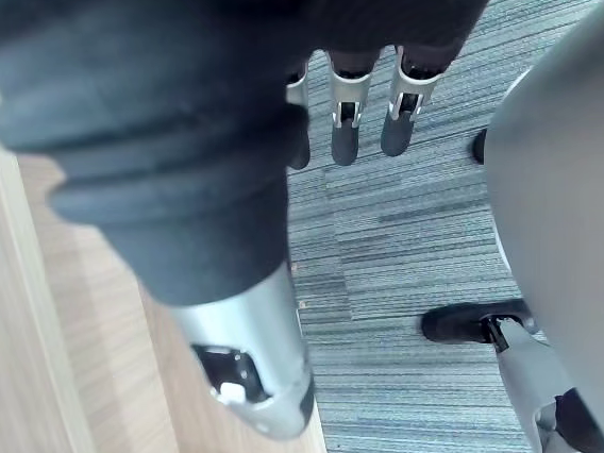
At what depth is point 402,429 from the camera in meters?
0.636

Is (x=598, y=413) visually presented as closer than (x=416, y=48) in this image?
No

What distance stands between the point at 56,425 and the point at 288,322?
0.324 meters

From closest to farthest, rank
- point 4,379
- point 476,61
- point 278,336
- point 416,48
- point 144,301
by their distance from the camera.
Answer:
point 278,336
point 416,48
point 4,379
point 476,61
point 144,301

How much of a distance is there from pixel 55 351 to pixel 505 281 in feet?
2.035

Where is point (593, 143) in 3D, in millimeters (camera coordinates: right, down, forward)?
(103, -29, 111)

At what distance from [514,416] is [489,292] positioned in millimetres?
231

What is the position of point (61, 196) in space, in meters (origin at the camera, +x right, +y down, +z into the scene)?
(-0.040, -0.005, 0.054)

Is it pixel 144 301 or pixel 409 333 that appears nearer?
pixel 409 333

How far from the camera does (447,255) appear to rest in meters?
0.572

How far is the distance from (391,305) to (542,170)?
1.710 ft

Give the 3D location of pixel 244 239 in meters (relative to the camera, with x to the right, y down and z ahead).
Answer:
(-0.011, 0.002, 0.060)

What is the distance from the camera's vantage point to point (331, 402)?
0.688 meters

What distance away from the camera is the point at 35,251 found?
26.9 cm

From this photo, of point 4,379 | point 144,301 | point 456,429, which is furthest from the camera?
point 144,301

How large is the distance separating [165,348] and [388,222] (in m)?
0.570

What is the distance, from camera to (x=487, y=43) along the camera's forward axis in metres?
0.516

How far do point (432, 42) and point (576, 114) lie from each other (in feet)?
0.272

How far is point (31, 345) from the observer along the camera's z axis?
0.876ft

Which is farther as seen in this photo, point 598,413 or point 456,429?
point 456,429

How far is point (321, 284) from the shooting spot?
2.191 feet

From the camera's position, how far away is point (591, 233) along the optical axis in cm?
11.6

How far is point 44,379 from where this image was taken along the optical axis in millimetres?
267
